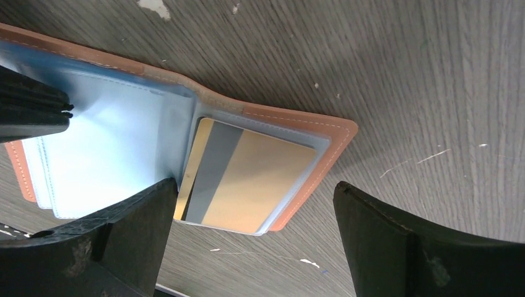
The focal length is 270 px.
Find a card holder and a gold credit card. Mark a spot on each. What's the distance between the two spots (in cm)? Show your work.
Card holder: at (122, 148), depth ~ 12.7 cm
Gold credit card: at (246, 165), depth ~ 12.9 cm
Offset across the image ~ 6.0 cm
Depth offset = 12.9 - 12.7 = 0.2 cm
Straight-line distance = sqrt(offset across the image**2 + depth offset**2) = sqrt(6.0**2 + 0.2**2) = 6.0 cm
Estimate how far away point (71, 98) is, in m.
0.108
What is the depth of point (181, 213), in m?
0.157
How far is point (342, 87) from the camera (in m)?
0.115
